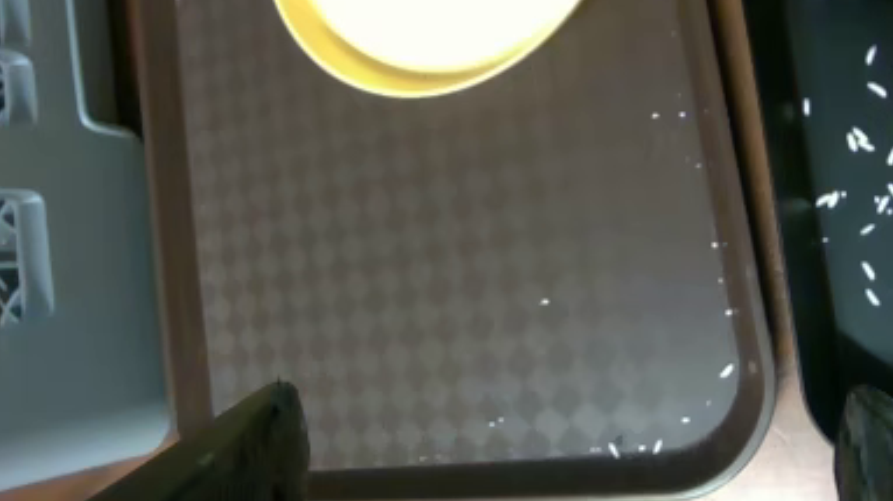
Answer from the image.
Query: How far off are the gripper fingertips from the brown tray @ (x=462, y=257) in centimetres? Return JSON.
Result: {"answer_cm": 23.9}
